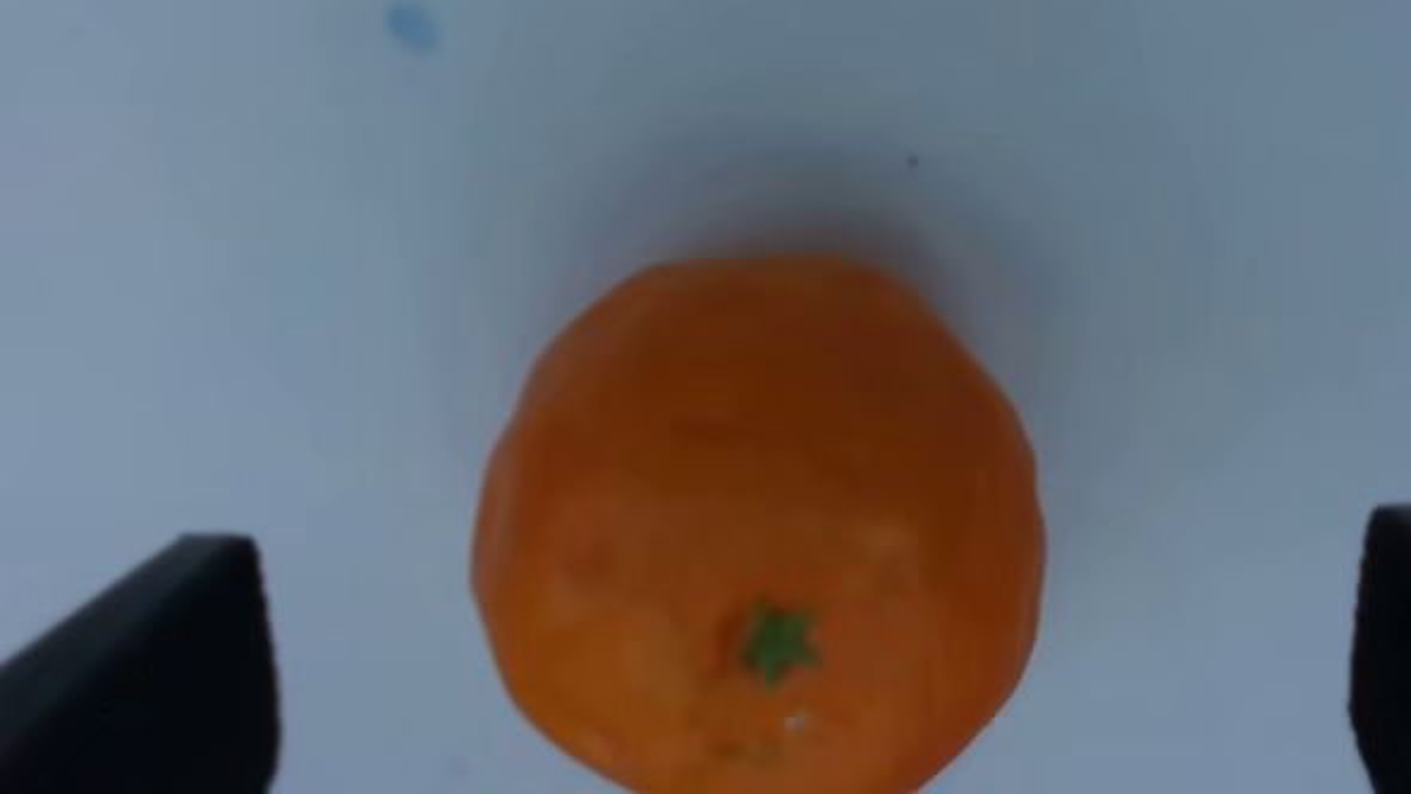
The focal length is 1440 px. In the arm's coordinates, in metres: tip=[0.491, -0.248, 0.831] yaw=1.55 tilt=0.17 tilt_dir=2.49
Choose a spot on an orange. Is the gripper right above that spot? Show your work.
Orange: at (756, 544)
Going straight down, the gripper lands at: (763, 404)
Error right in the image ≈ -0.002 m
Error up in the image ≈ -0.014 m
Image right, in the arm's axes = (cos(yaw), sin(yaw)) = (cos(1.55), sin(1.55)) = (0.021, 1.000)
Image up, in the arm's axes = (-sin(yaw), cos(yaw)) = (-1.000, 0.021)
Move = error right × image right + error up × image up = -0.002 × (0.021, 1.000) + (-0.014) × (-1.000, 0.021) = (0.014, -0.002) m
New position = tip + move = (0.491, -0.248) + (0.014, -0.002) = (0.505, -0.250) m
Distance to move = √(0.014² + (-0.002)²) = 0.014 m
Lined up (within 0.02 m)? 0.014 < 0.02, so yes
